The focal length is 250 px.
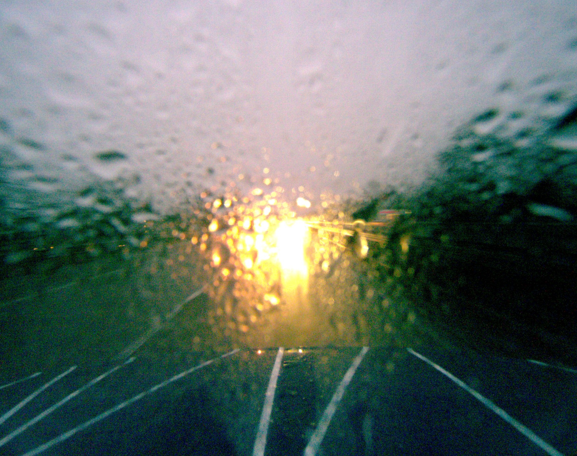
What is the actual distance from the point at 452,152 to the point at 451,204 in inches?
256

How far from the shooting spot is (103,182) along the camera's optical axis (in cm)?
2026

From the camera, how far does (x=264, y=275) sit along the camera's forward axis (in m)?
7.65

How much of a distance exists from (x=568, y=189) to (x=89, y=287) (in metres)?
30.8

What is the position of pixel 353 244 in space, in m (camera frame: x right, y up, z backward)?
(3.73, -0.95, -14.37)

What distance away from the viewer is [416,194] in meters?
41.4

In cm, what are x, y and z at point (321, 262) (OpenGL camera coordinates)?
(124, -129, -945)

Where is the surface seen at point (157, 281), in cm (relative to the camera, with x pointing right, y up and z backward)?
(-389, -158, -731)

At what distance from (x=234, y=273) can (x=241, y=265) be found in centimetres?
132

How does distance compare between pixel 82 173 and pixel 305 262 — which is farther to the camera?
pixel 82 173

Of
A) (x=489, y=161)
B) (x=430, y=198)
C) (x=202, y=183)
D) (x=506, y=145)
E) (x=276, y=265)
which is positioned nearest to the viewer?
(x=276, y=265)

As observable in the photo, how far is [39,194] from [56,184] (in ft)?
4.72

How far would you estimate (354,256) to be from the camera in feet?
35.3

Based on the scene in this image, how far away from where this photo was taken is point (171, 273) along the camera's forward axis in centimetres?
839

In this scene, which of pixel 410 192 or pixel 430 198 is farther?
pixel 410 192

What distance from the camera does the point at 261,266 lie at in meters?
9.07

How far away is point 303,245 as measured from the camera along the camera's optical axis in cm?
1621

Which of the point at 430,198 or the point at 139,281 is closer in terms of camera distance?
the point at 139,281

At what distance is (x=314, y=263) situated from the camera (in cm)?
943

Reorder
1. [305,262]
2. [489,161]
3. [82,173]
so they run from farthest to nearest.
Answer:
[489,161] > [82,173] > [305,262]

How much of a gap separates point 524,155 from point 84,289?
34.3 meters

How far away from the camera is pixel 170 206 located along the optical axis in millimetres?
41581

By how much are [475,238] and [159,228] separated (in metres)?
44.7
